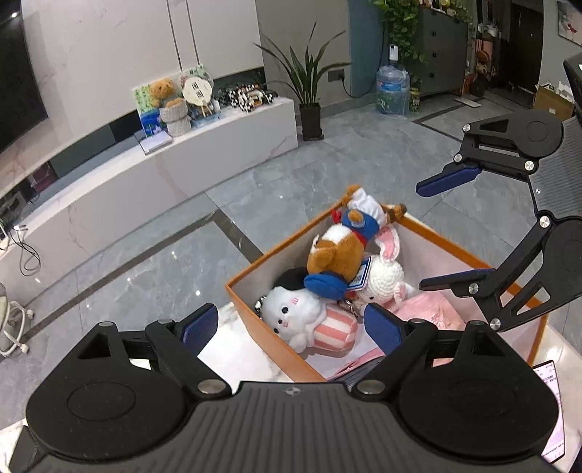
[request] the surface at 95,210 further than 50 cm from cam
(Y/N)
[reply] Y
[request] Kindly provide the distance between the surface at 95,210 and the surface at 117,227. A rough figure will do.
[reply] My estimate is 15 cm.
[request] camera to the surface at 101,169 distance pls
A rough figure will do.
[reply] The camera is 106 cm from the surface at 101,169.
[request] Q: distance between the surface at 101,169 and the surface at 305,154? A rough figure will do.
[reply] My estimate is 111 cm.
